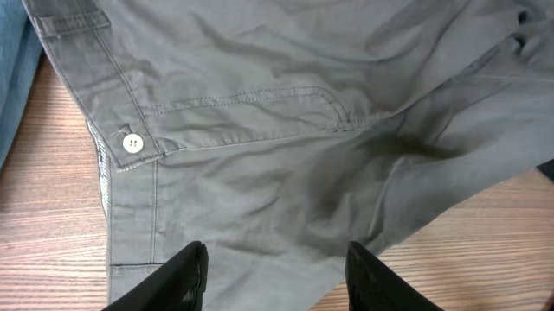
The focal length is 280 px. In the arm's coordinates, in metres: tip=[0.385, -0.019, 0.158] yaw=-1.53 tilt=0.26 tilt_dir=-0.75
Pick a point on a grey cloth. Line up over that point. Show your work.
Grey cloth: pixel (330, 115)
Spot straight below the gripper: (242, 141)
Gap right in the picture ≈ 0.084 m
Gap up in the picture ≈ 0.024 m
Picture right, in the arm's axes = (cos(yaw), sin(yaw)) = (cos(-1.53), sin(-1.53)) = (0.041, -0.999)
Picture up, in the arm's axes = (-sin(yaw), cos(yaw)) = (0.999, 0.041)
Move = gap right × picture right + gap up × picture up = 0.084 × (0.041, -0.999) + 0.024 × (0.999, 0.041) = (0.027, -0.083) m
New position = tip + move = (0.385, -0.019) + (0.027, -0.083) = (0.412, -0.102) m
Length of the move = √(0.027² + (-0.083)²) = 0.087 m
Lined up already (within 0.02 m)? 0.087 ≥ 0.02, so no
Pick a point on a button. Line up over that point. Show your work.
Button: pixel (133, 142)
Spot straight below the gripper: (242, 141)
Gap right in the picture ≈ -0.090 m
Gap up in the picture ≈ 0.004 m
Picture right, in the arm's axes = (cos(yaw), sin(yaw)) = (cos(-1.53), sin(-1.53)) = (0.041, -0.999)
Picture up, in the arm's axes = (-sin(yaw), cos(yaw)) = (0.999, 0.041)
Move = gap right × picture right + gap up × picture up = -0.090 × (0.041, -0.999) + 0.004 × (0.999, 0.041) = (0.000, 0.090) m
New position = tip + move = (0.385, -0.019) + (0.000, 0.090) = (0.385, 0.071) m
Length of the move = √(0.000² + 0.090²) = 0.090 m
Lined up already (within 0.02 m)? 0.090 ≥ 0.02, so no
